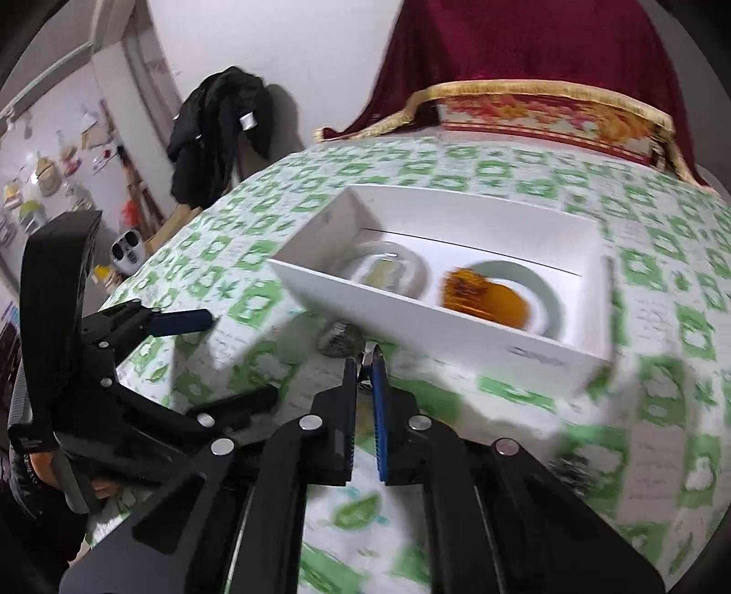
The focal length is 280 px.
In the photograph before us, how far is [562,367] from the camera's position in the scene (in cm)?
9.0

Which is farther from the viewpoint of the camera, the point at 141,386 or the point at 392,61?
the point at 392,61

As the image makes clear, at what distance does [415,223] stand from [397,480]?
17.6 centimetres

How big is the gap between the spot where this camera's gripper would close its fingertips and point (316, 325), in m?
0.063

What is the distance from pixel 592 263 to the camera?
11.4cm

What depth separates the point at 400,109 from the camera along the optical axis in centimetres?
44.3

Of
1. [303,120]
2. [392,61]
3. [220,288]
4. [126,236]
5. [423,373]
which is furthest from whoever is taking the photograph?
[126,236]

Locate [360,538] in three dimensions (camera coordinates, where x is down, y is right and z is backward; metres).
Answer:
(0.103, -0.001, -0.088)

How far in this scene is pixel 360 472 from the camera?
11.1 cm

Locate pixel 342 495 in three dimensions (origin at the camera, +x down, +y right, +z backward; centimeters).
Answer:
(8.9, -0.9, -10.4)

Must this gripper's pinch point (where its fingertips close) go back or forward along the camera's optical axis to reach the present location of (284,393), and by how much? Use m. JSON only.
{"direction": "forward", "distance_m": 0.020}

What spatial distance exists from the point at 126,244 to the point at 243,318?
2.495 m

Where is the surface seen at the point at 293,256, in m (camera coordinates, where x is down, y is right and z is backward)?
(-0.029, -0.047, -0.183)

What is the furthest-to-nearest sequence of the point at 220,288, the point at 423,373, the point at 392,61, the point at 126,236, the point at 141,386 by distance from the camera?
the point at 126,236
the point at 392,61
the point at 220,288
the point at 141,386
the point at 423,373

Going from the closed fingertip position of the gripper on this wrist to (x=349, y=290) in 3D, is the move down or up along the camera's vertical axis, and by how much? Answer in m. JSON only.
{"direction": "up", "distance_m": 0.041}

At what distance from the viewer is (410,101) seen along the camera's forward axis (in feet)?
1.428

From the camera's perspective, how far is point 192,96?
665mm

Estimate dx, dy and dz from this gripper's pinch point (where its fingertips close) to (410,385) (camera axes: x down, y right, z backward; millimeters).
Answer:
(8, 23, -7)

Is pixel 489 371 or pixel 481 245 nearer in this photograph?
pixel 489 371

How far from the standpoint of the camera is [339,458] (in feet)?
0.224

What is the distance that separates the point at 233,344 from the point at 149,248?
1.329 meters

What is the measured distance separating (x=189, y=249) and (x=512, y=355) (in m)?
0.389

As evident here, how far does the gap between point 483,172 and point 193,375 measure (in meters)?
0.338

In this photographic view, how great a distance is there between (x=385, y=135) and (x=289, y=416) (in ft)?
1.699

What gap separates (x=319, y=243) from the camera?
20.0 centimetres

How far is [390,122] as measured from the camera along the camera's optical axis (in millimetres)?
464

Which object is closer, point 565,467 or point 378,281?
point 565,467
